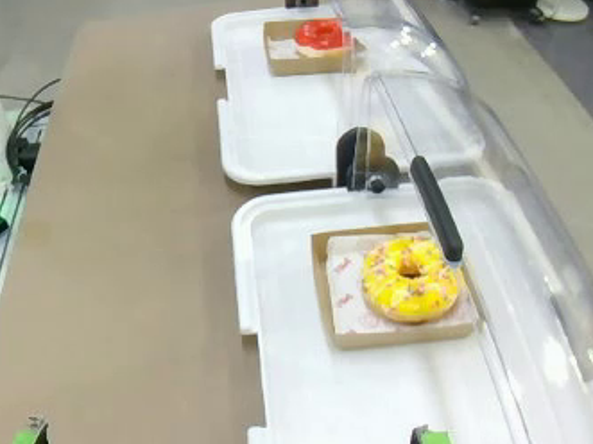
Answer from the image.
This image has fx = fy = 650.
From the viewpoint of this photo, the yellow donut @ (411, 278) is 604 mm away.
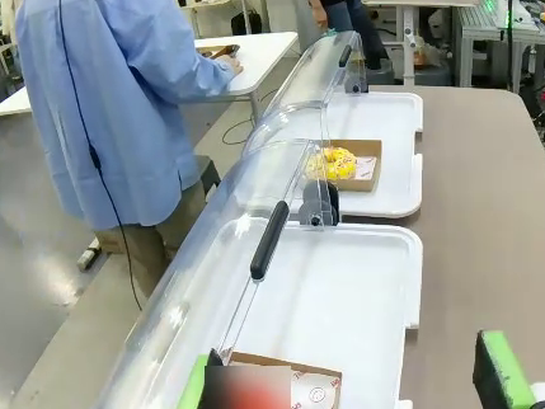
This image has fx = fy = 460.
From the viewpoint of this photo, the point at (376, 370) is 484 mm away.
